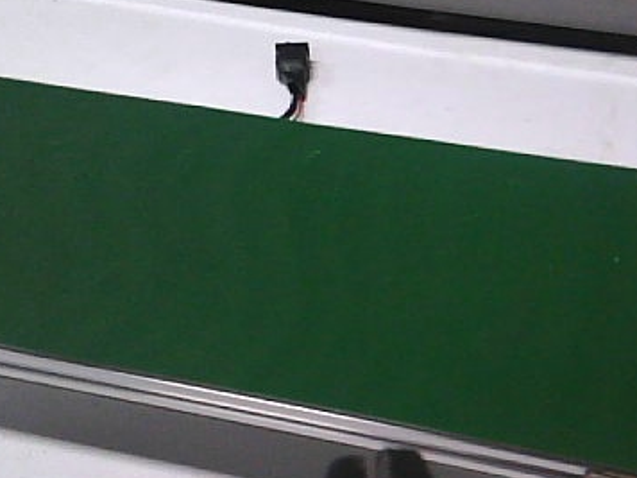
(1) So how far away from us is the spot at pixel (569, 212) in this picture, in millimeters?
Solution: Somewhere near 370 mm.
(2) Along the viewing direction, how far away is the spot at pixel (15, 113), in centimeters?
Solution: Somewhere near 44.2 cm.
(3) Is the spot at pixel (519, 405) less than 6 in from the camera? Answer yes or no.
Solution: No.
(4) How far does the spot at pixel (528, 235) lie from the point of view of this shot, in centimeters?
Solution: About 36.3 cm.
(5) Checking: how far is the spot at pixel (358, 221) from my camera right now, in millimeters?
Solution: Approximately 375 mm.
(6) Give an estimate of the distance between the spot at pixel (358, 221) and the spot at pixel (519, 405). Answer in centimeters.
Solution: It comes to 10.8 cm.
